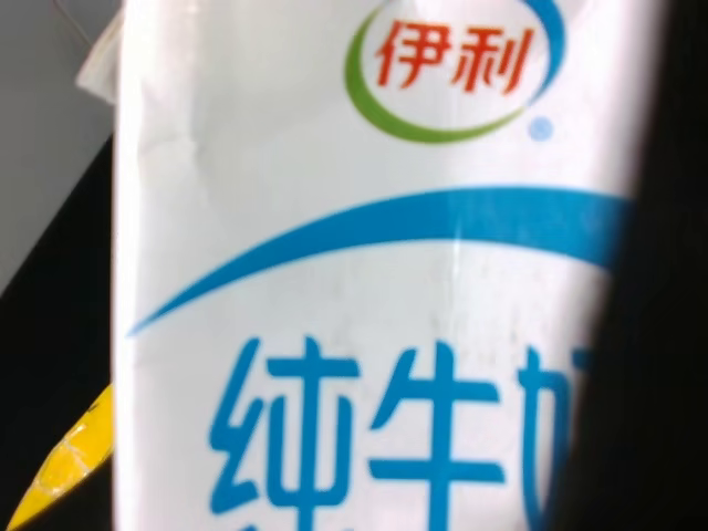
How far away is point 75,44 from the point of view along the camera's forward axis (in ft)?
1.701

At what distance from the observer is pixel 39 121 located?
486 mm

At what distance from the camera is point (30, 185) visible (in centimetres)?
47.4

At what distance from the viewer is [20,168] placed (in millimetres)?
473
